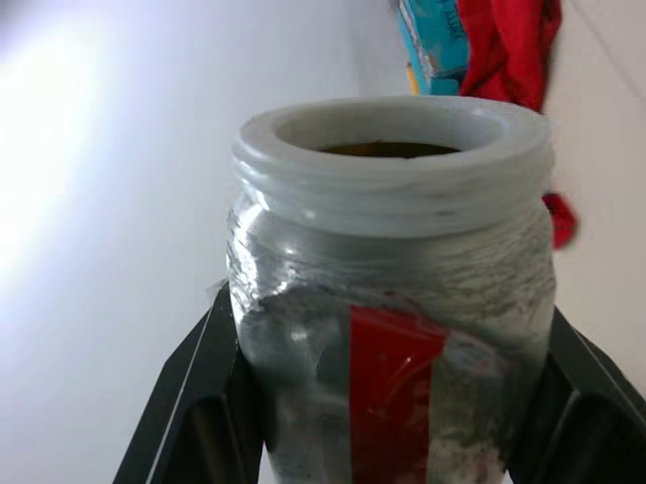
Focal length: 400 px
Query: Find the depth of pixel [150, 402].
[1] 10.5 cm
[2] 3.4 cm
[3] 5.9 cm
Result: 3
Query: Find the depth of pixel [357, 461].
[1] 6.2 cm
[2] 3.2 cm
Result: 1
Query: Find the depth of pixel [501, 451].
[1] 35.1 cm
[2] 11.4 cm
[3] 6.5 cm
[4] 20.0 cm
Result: 3
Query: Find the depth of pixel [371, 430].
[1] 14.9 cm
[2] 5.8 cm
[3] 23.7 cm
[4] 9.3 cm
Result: 2
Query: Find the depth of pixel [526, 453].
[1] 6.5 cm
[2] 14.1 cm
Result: 1
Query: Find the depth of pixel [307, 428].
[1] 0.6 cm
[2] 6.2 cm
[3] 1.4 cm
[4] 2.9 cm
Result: 2
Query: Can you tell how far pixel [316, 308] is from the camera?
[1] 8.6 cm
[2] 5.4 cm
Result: 2
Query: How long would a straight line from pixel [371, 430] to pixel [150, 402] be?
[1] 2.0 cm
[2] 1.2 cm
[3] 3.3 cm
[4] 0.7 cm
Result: 3
